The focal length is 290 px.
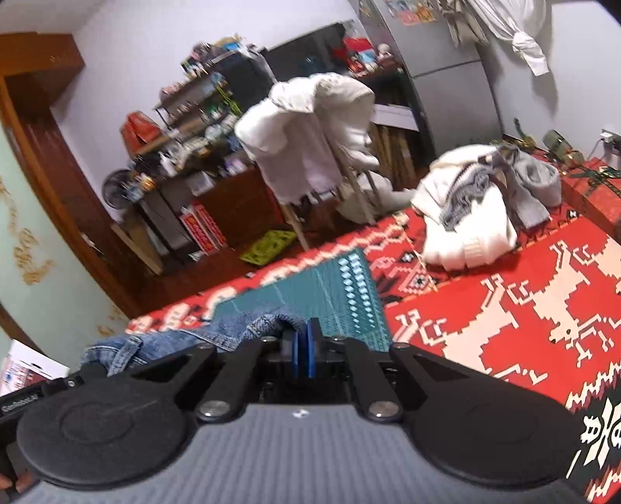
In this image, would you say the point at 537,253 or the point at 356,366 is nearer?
the point at 356,366

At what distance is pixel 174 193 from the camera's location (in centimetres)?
231.0

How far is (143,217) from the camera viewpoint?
2.241 meters

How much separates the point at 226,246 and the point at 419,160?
5.030 feet

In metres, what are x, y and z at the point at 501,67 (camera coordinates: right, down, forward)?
(1.119, -1.045, 1.043)

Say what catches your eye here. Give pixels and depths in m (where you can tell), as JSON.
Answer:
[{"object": "denim hem", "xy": [268, 323]}, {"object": "white-and-grey sweater", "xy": [465, 217], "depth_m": 0.306}]

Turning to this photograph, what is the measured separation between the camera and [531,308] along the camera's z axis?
0.227 meters

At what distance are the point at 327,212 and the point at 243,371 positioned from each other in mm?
1773

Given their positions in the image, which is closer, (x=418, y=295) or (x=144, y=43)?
(x=418, y=295)

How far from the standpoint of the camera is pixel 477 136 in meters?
1.388

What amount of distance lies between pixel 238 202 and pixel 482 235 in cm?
180.9

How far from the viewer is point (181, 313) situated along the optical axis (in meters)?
0.577

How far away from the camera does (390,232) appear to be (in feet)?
1.539

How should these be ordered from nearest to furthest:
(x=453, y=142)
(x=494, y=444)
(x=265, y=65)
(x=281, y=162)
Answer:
(x=494, y=444) → (x=281, y=162) → (x=453, y=142) → (x=265, y=65)

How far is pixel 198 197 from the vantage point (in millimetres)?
1959

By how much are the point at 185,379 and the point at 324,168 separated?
104.5cm

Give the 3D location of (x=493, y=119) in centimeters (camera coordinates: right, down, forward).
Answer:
(118.0, -82.7, 131.9)

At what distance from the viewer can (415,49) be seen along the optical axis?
3.815ft
